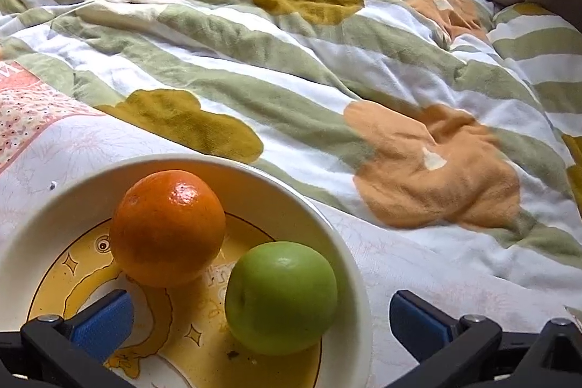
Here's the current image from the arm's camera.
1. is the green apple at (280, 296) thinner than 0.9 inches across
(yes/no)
No.
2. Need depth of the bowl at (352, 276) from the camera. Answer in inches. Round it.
7 inches.
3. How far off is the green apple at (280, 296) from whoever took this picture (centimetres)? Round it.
16 centimetres.
